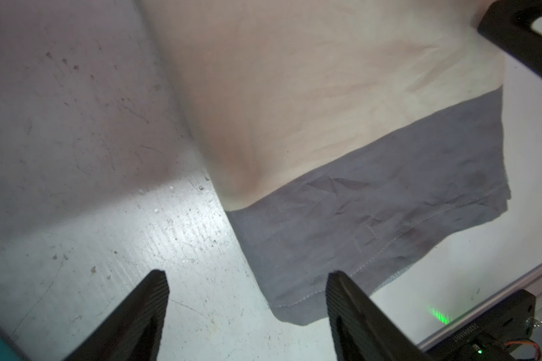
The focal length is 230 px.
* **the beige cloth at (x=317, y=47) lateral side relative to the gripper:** right
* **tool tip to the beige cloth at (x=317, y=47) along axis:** 6.4 centimetres
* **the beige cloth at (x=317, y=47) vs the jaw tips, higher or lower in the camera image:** higher
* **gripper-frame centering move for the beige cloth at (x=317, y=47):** 3.6 centimetres right; 8.0 centimetres up
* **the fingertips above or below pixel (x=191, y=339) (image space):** above
